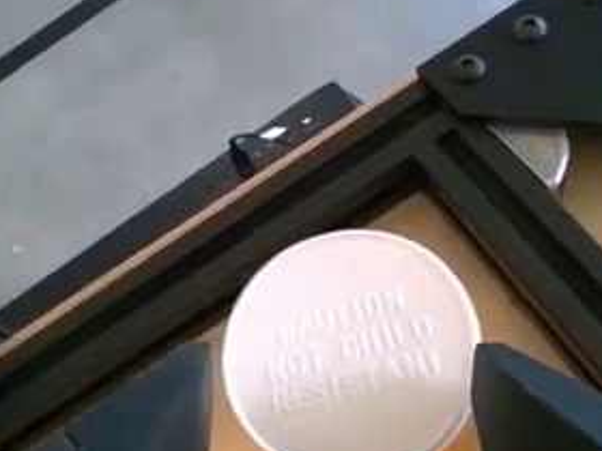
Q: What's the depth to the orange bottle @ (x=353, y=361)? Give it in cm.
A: It's 11.9 centimetres away.
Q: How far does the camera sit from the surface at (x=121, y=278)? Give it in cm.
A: The surface at (x=121, y=278) sits about 19.2 centimetres away.
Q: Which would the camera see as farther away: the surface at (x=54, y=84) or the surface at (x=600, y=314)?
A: The surface at (x=54, y=84) lies farther out.
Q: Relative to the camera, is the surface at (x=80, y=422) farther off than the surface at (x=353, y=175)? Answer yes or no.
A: No
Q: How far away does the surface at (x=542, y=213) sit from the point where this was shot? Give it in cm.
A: 17.0 centimetres.
